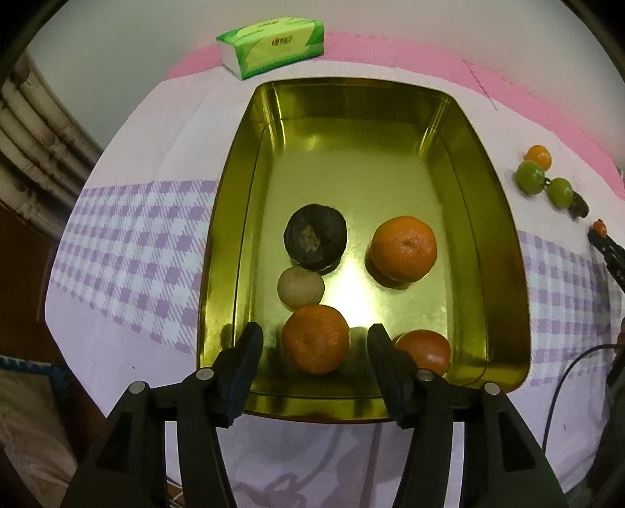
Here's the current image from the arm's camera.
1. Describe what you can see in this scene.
A shiny gold-coloured rectangular tray sits on a table covered with a pink, white and purple checked cloth, with several round fruits or vegetables inside it. A green packet lies behind the tray, and a few small green and orange items are off to the right. Black gripper fingers reach in from the bottom, and part of another dark device shows at the right edge.
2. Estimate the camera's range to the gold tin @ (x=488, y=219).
Its depth is about 5.2 inches.
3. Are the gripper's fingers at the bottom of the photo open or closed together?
The gripper's fingers are open, with a gap between them.
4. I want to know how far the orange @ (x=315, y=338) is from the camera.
Somewhere near 4.5 inches.
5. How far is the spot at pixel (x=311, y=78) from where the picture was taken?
I'd say 6.2 inches.
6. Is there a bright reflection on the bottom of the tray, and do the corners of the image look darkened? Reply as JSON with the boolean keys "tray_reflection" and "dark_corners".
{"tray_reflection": true, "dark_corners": true}
